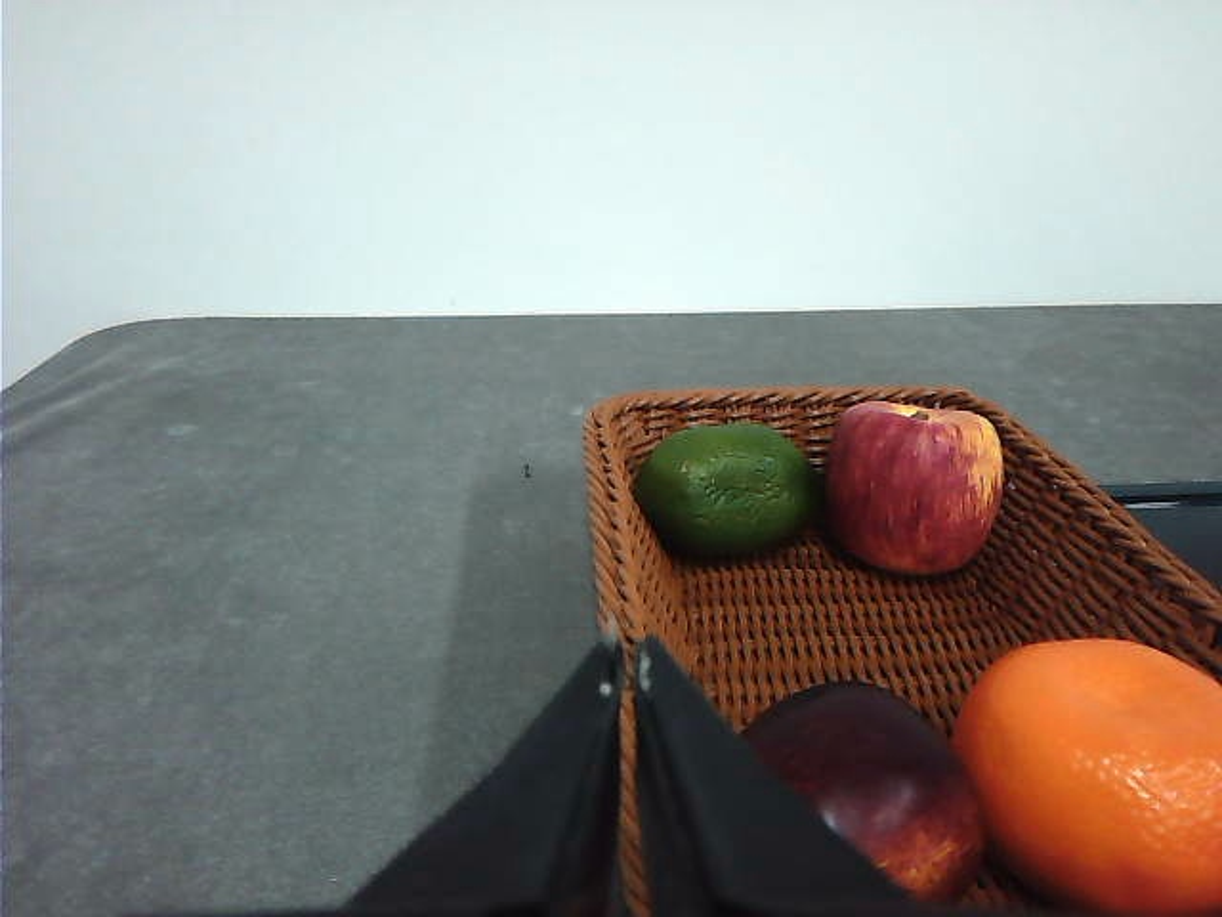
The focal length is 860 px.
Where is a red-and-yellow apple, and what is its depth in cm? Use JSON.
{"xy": [913, 472], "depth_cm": 34.0}
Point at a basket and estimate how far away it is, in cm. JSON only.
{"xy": [770, 625], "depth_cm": 34.2}
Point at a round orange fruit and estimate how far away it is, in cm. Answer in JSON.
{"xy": [1089, 740], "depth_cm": 21.6}
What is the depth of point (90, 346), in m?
0.660
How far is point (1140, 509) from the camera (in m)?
0.444
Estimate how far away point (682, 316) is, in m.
0.749
